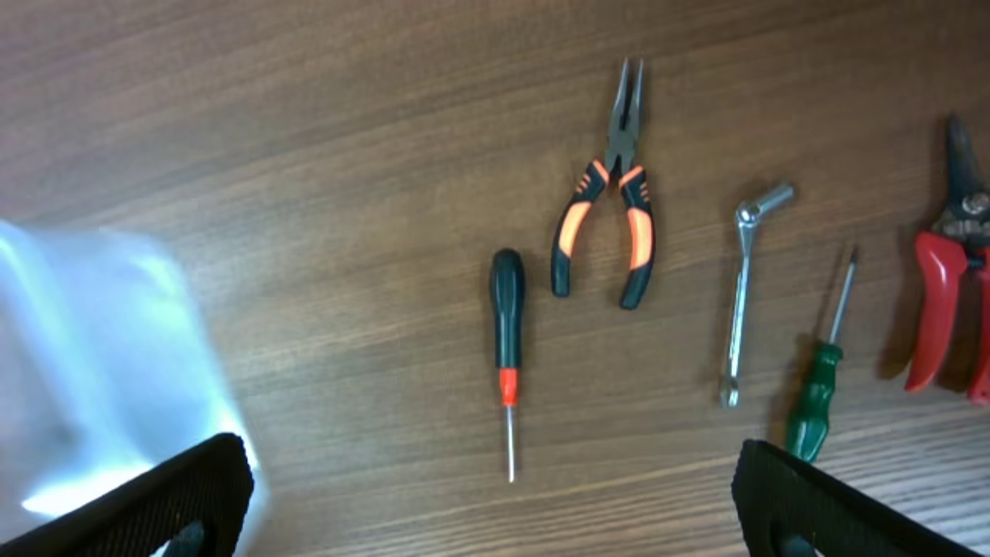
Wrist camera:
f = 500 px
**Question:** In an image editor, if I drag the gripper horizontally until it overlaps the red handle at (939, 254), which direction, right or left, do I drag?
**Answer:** right

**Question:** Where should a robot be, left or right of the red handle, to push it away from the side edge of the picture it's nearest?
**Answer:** right

